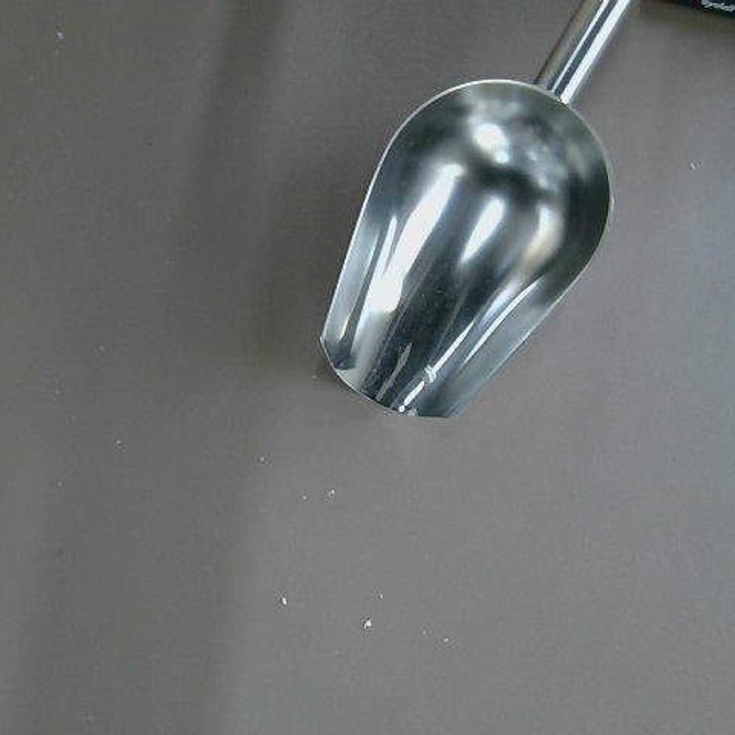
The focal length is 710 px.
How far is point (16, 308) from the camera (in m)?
0.324
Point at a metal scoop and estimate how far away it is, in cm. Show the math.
Location: (470, 245)
Opposite edges: (383, 153), (599, 240)
Size in pixels = √((599 - 383)² + (240 - 153)²) = 233 px
Physical size ≈ 9.7 cm
Depth = focal length × physical size / size in pixels = 710 × 9.7 / 233 = 29.6 cm
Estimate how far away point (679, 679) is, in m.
0.328
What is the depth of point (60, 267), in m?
0.324
